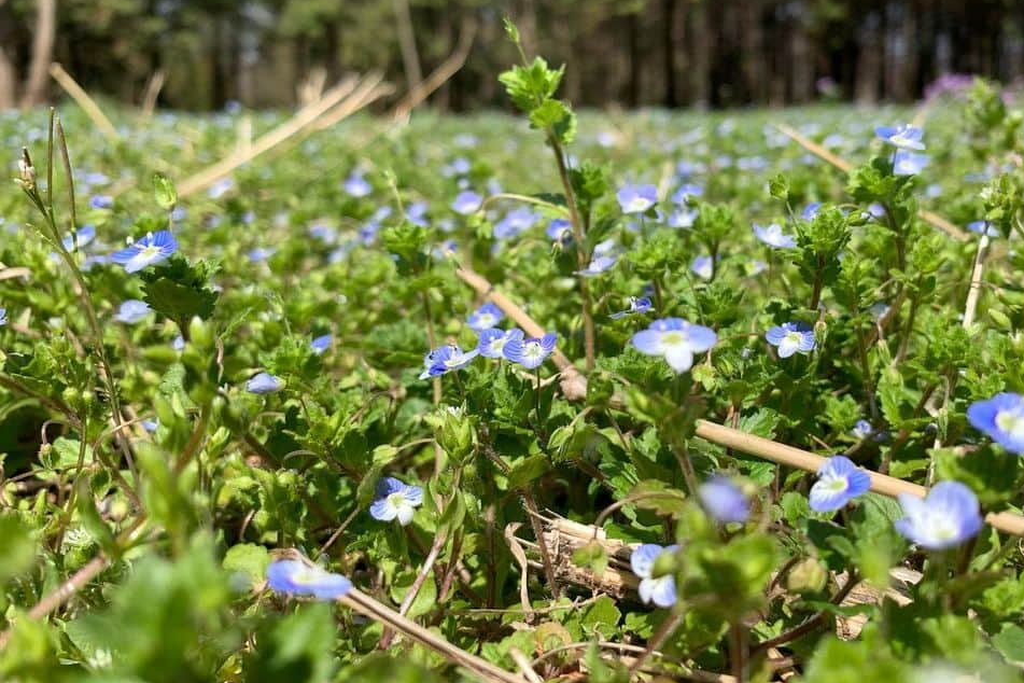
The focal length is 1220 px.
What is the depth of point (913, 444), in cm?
20.4
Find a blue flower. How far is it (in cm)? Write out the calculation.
Location: (305, 580)
Edge pixels: (266, 571), (350, 588)
Size in the image = √((350 − 266)² + (588 − 571)²) = 86 px
True size ≈ 1.1 cm
Depth = focal length × true size ÷ size in the image = 1220 × 1.1 ÷ 86 = 15.6 cm
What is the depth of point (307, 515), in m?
0.20
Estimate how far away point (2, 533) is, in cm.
13.9
